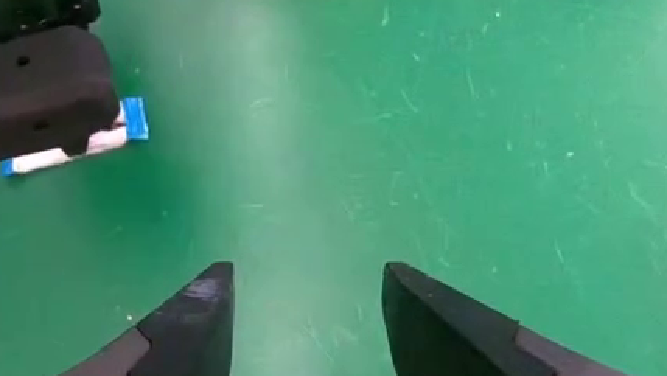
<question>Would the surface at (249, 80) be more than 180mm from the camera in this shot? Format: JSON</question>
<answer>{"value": true}</answer>
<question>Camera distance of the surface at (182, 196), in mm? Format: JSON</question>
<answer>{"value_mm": 289}</answer>
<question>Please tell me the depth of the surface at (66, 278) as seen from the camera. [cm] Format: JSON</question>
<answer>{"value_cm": 26.7}</answer>
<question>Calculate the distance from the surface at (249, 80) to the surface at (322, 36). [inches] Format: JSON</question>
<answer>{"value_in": 2.3}</answer>
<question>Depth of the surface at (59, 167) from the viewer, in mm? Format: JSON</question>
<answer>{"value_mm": 301}</answer>
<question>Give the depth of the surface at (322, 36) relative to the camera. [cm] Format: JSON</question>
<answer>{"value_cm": 34.1}</answer>
